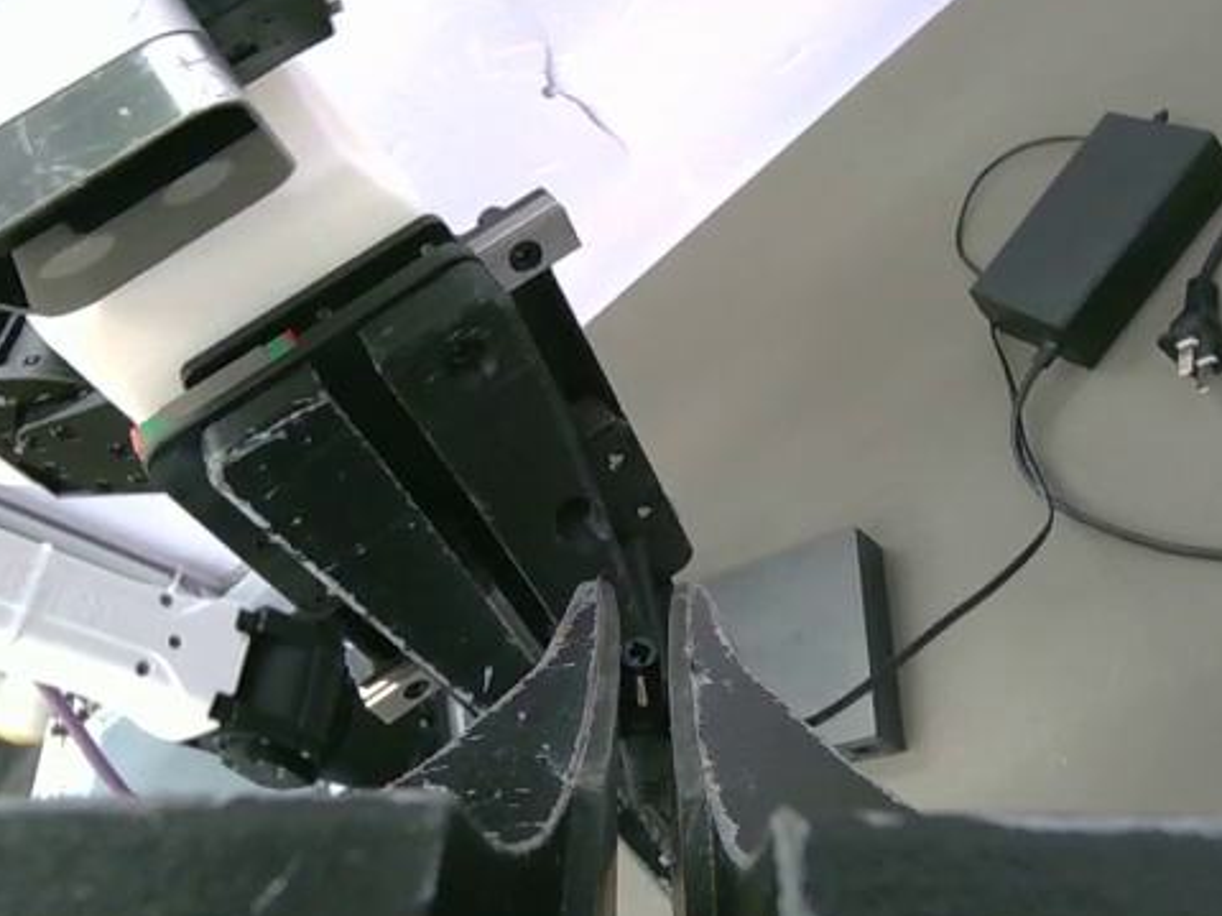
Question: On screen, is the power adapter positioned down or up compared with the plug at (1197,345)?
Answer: up

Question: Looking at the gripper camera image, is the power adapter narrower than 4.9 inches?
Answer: yes

